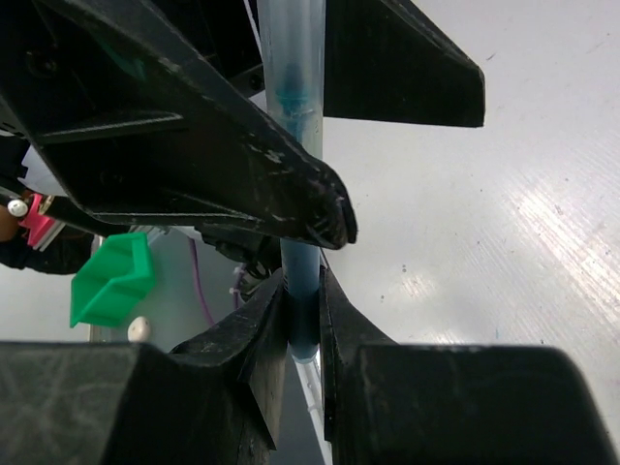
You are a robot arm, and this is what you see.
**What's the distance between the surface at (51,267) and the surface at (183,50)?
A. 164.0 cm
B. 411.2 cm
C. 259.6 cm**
A.

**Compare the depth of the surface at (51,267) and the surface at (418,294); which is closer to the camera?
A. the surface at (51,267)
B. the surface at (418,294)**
B.

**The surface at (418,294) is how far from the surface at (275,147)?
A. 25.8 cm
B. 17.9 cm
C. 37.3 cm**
C.

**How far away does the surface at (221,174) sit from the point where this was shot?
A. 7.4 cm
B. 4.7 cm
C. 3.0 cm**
A.

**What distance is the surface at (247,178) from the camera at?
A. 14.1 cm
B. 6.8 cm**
B.

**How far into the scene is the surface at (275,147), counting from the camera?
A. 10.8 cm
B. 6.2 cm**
B.

